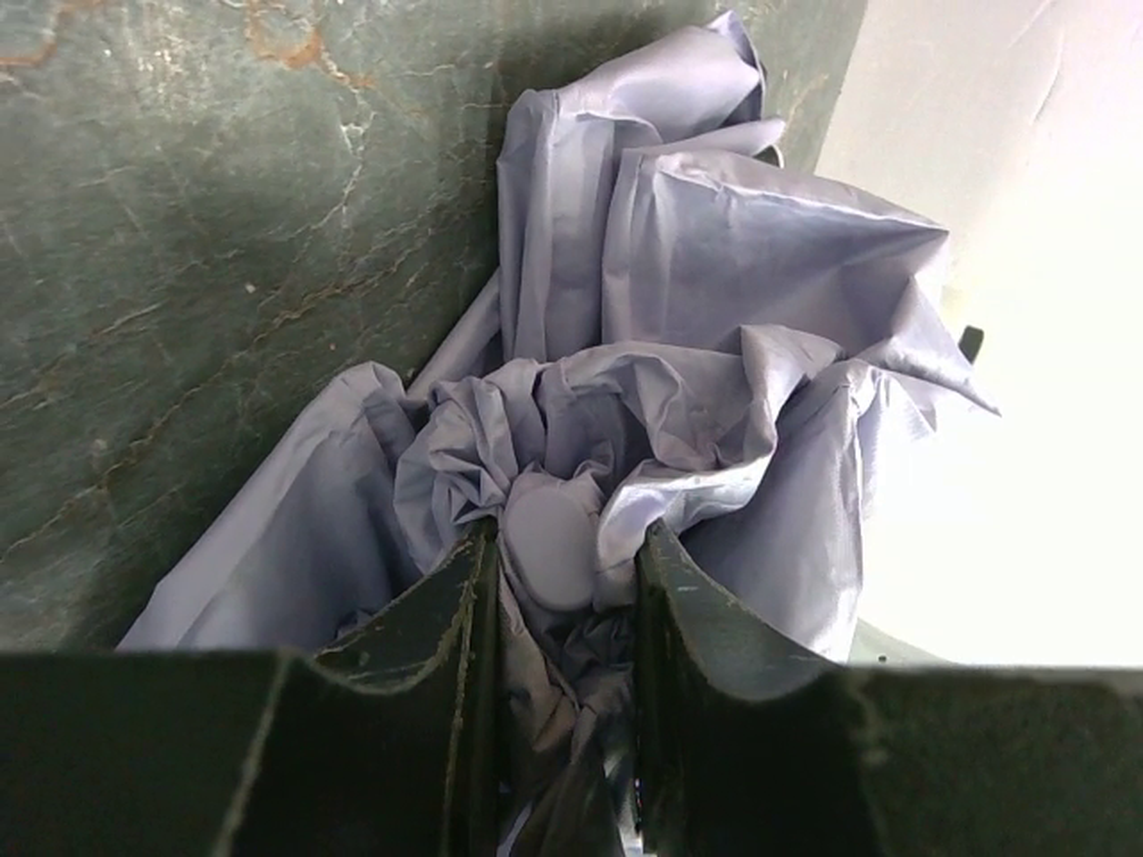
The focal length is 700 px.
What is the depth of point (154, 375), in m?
0.13
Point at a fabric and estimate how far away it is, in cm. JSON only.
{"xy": [617, 374], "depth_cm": 14.8}
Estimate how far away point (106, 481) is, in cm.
12.5
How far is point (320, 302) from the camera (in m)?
0.16
